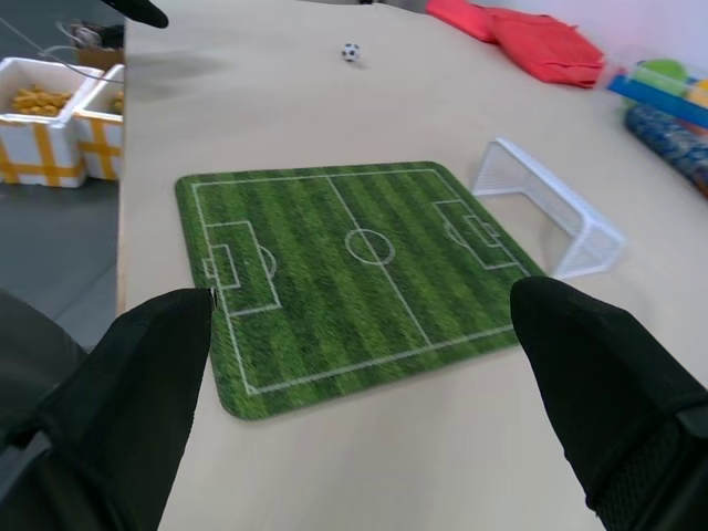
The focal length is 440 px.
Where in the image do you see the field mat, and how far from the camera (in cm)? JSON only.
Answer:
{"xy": [343, 270], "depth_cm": 28.1}

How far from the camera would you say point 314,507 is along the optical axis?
0.576 ft

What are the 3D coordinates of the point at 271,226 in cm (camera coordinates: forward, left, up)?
(30.0, 5.2, 2.5)

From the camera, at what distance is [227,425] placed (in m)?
0.195

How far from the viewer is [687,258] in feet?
1.207

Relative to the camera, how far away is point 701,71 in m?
0.666

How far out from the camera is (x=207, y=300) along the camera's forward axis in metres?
0.091

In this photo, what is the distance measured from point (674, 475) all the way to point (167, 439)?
0.078 meters

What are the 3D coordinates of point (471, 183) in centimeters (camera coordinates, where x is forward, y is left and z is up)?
(39.5, -11.3, 7.2)

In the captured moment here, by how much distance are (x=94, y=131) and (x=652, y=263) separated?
151.4 cm

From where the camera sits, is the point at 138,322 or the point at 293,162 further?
the point at 293,162

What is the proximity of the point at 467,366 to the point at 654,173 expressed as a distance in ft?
1.354

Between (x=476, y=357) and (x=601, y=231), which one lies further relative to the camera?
(x=601, y=231)

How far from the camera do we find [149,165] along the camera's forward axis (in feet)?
1.077

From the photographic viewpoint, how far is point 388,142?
42.5cm

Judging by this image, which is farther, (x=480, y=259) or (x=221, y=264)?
(x=480, y=259)

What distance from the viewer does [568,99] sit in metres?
0.630

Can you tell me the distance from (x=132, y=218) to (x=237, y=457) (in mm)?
175
